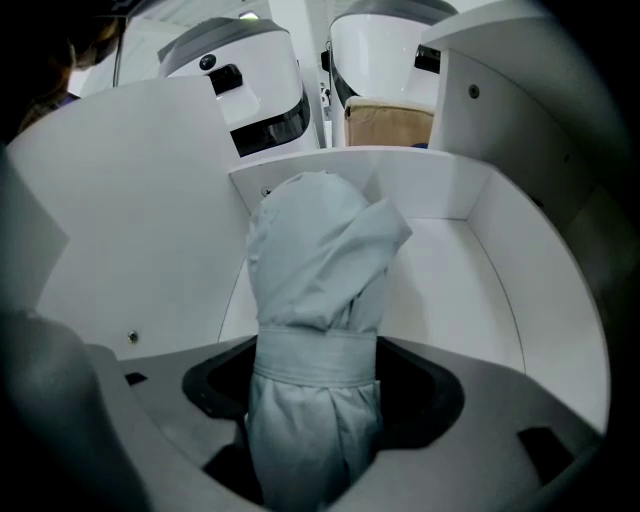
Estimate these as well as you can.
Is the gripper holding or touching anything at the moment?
Pale grey-blue banded fabric bundle

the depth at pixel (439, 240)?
about 5.4 in

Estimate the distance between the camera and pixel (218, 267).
about 4.8 in

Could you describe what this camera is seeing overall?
A bundle of pale grey-blue fabric with a band around it stands upright in the middle of the view, in front of a white compartment with low walls. Behind the compartment are two rounded white machines with black panels and a brown box. The edges of the picture are dark, as if seen through a wide-angle lens.

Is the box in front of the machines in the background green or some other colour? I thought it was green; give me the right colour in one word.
Brown

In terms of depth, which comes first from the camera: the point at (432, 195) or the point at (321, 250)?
the point at (321, 250)

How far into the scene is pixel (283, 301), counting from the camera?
about 3.0 in

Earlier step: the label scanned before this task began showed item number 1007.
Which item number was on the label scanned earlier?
Item number 1007

